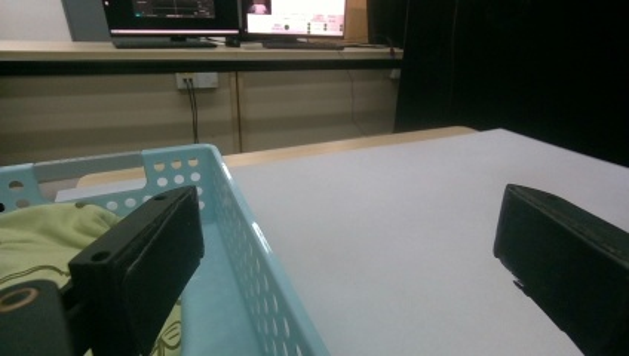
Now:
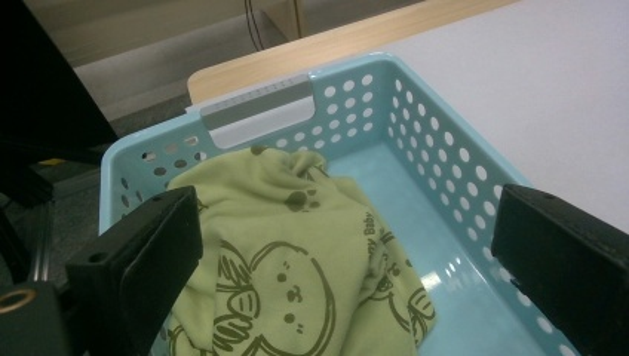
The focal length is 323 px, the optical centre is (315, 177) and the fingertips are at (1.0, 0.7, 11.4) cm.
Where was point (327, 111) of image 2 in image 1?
[157, 184]
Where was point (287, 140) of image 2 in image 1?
[117, 203]
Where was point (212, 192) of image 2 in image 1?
[21, 235]
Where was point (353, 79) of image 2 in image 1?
[180, 159]
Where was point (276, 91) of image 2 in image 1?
[109, 157]
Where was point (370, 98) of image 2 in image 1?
[198, 178]
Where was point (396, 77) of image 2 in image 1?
[212, 162]
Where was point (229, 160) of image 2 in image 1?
[49, 209]
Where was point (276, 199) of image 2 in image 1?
[80, 246]
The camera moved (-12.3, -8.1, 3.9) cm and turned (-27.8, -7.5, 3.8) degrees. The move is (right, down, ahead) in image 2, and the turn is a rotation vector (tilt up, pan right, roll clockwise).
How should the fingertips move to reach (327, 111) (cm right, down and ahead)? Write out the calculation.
Match in image 1: (157, 184)
Lens distortion: small
Without the rotation = (157, 184) rotated by (27.8, 7.5, -3.8) degrees = (189, 30)
Shift in x = 189 - 327 = -138 px
Pixels from centre = 189 - 315 = -126 px
Depth = (focal length * move right - pixels from centre * move ahead) / shift = (323 * (-12.3) - (-126) * 3.9) / (-138) = (-3972.9 - (-491.4)) / (-138) = -3481.5 / (-138) = 25.2 cm
Right of the camera = (x - centre x) * depth / focal length = (327 - 315) * 25.2 / 323 = 0.9 cm
Down from the camera = (y - centre y) * depth / focal length = (111 - 177) * 25.2 / 323 = -5.1 cm
From the fingertips = (right, down, depth) - fingertips = (0.9, -5.1, 25.2) - (1.0, 0.7, 11.4) = (-0.1, -5.8, 13.8) cm
If I closed now, would that point be between the fingertips? no
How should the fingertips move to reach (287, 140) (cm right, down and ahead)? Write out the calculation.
Match in image 1: (117, 203)
Lens distortion: small
Without the rotation = (117, 203) rotated by (27.8, 7.5, -3.8) degrees = (157, 55)
Shift in x = 157 - 287 = -130 px
Pixels from centre = 157 - 315 = -158 px
Depth = (focal length * move right - pixels from centre * move ahead) / shift = (323 * (-12.3) - (-158) * 3.9) / (-130) = (-3972.9 - (-616.2)) / (-130) = -3356.7 / (-130) = 25.8 cm
Right of the camera = (x - centre x) * depth / focal length = (287 - 315) * 25.8 / 323 = -2.2 cm
Down from the camera = (y - centre y) * depth / focal length = (140 - 177) * 25.8 / 323 = -3.0 cm
From the fingertips = (right, down, depth) - fingertips = (-2.2, -3.0, 25.8) - (1.0, 0.7, 11.4) = (-3.2, -3.7, 14.4) cm
If I closed now, would that point be between the fingertips? no
